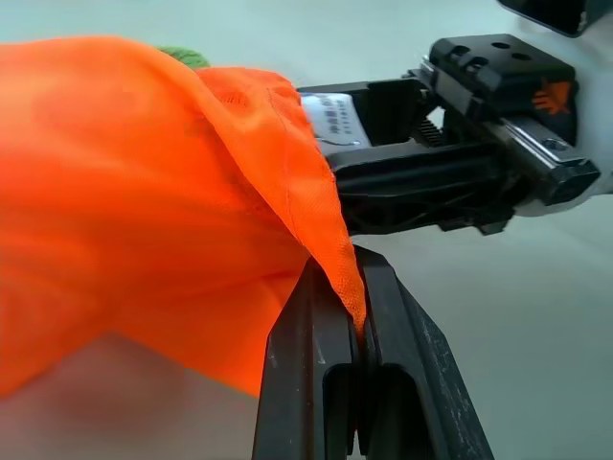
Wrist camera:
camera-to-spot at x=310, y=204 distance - 8.0 cm
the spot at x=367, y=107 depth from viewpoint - 13.4 cm
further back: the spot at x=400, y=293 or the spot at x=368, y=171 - the spot at x=368, y=171
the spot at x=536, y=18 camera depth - 11.9 cm
